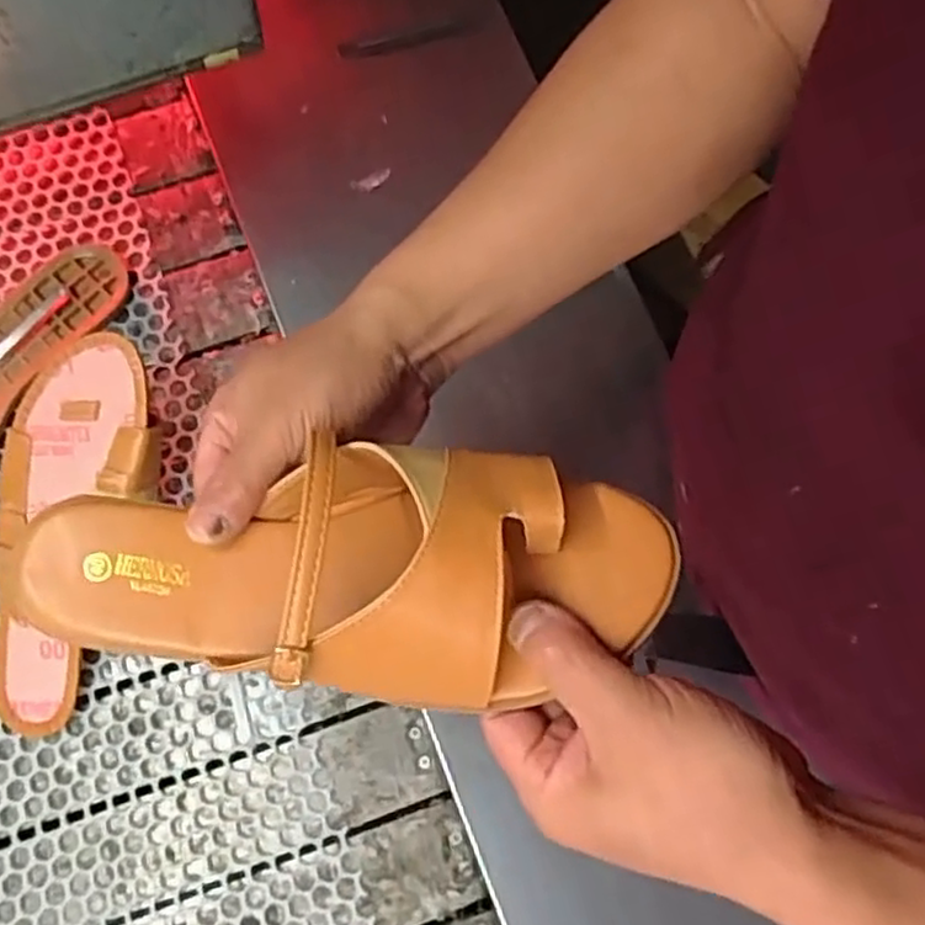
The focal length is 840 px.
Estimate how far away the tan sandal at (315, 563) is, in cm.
30.8
